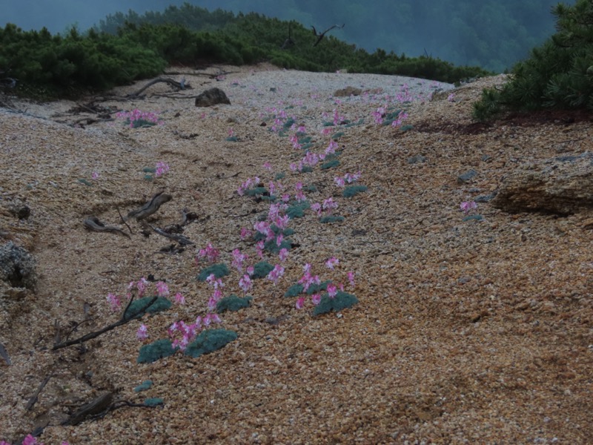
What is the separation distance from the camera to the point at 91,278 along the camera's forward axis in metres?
6.00

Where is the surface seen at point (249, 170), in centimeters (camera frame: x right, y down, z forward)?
(-92, -102, 987)

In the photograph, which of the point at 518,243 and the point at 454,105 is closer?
the point at 518,243

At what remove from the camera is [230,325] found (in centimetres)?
491

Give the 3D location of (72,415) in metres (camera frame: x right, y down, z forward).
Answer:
(-1.75, 1.51, 3.95)

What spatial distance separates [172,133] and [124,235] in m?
5.66

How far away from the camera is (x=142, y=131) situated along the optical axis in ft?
40.4

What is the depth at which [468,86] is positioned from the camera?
11297mm

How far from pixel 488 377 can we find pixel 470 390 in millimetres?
173

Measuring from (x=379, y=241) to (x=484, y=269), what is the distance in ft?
4.97

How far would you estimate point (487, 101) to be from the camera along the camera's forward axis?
8.54 m

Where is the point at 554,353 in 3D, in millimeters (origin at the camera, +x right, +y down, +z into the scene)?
(1829, 926, 3574)

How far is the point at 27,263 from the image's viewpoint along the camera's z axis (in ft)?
18.3

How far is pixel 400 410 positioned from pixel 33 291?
418 centimetres

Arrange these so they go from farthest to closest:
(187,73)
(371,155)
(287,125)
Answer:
(187,73) → (287,125) → (371,155)

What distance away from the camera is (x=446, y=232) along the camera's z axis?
581 centimetres

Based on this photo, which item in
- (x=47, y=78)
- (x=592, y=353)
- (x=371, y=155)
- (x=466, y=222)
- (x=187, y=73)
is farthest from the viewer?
(x=187, y=73)

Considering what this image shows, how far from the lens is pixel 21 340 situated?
483 cm

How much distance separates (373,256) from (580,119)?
13.5 feet

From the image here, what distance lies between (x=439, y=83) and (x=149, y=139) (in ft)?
43.5

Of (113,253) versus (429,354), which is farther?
(113,253)

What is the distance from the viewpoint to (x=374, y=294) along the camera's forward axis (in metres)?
4.98

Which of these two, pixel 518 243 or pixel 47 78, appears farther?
pixel 47 78
